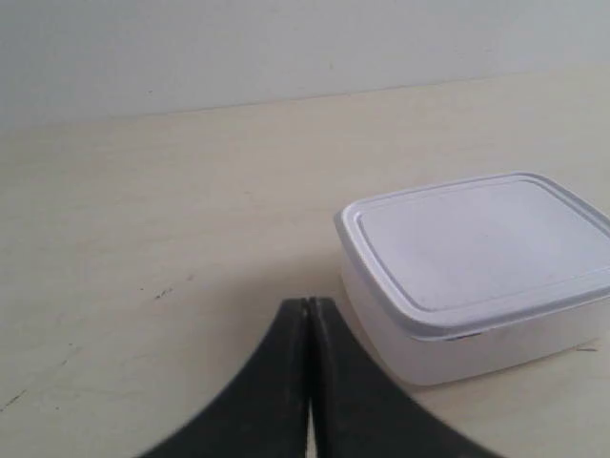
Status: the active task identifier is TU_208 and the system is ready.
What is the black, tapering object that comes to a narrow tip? The gripper
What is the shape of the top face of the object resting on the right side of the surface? The top face is rectangular with rounded corners.
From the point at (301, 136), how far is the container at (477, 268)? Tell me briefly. It's about 33.5 cm.
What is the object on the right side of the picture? A white lidded container
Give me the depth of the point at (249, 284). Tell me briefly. 37.7 cm, roughly.
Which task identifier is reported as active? The active task identifier is TU_208.
